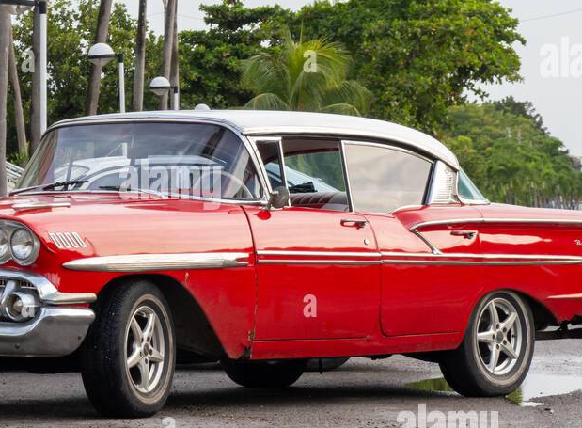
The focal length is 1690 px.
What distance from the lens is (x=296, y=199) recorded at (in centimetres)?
1036

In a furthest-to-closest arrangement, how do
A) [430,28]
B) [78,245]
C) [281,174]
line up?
[430,28], [281,174], [78,245]

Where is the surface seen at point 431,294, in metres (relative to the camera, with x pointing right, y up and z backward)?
(0.88, -0.51, -10.70)

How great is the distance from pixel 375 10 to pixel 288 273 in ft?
199

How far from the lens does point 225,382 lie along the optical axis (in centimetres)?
1197

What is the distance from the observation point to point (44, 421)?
9.27m

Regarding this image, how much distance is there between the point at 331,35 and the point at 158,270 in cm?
6180

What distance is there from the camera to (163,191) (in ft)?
32.8

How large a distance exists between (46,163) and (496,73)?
61047 mm

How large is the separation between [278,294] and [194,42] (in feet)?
203

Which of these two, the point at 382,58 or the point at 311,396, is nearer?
the point at 311,396

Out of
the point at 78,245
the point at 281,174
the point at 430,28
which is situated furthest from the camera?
the point at 430,28

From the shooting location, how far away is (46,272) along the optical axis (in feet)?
28.4

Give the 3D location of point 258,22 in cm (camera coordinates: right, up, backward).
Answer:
(-140, 815, -7197)

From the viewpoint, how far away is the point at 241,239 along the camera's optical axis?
9.59m

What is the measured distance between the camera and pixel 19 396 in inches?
425

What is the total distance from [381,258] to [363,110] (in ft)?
149

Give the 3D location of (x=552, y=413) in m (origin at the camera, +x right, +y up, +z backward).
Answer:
(1.56, -1.19, -10.24)

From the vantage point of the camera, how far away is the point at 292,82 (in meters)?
51.9

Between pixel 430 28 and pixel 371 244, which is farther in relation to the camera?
pixel 430 28

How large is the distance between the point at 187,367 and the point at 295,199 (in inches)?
125

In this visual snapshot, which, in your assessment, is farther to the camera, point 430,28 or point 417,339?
point 430,28

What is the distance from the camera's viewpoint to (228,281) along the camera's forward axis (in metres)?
9.48
